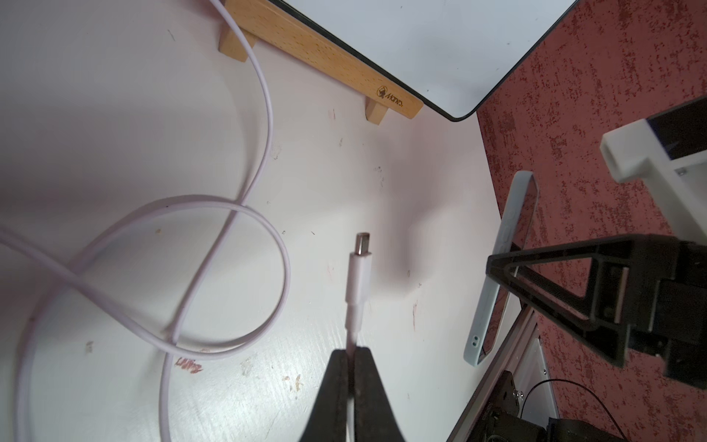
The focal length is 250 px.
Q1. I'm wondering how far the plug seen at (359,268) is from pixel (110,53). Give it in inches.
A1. 7.7 in

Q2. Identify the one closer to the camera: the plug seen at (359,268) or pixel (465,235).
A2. The plug seen at (359,268)

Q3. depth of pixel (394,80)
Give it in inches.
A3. 9.6 in

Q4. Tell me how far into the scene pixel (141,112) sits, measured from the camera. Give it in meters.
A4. 0.155 m

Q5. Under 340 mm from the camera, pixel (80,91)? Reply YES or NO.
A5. YES

